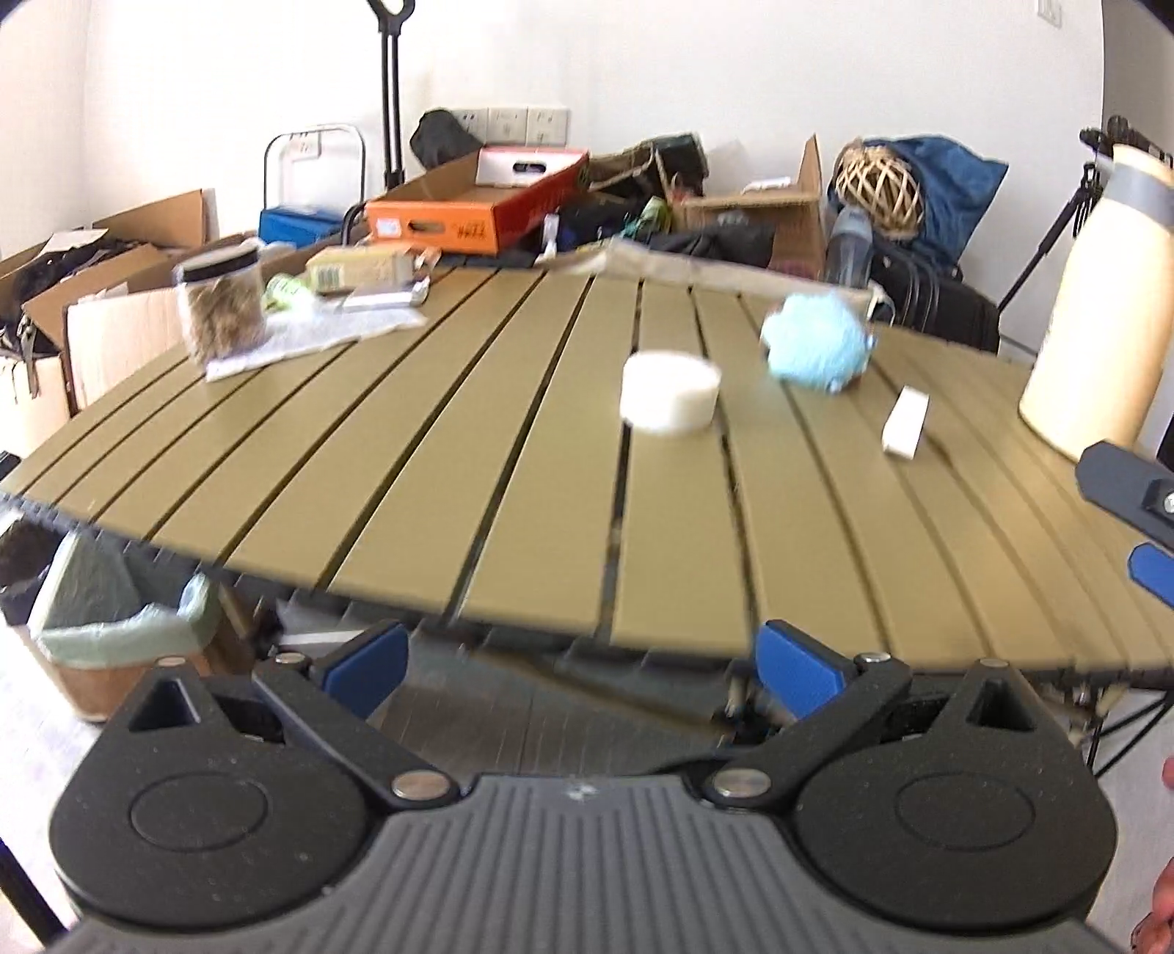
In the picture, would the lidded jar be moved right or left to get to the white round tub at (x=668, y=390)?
Right.

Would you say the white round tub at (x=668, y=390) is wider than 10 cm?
No.

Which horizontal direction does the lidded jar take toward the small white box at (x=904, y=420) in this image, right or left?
Right.

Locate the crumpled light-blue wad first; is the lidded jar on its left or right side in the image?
Left.

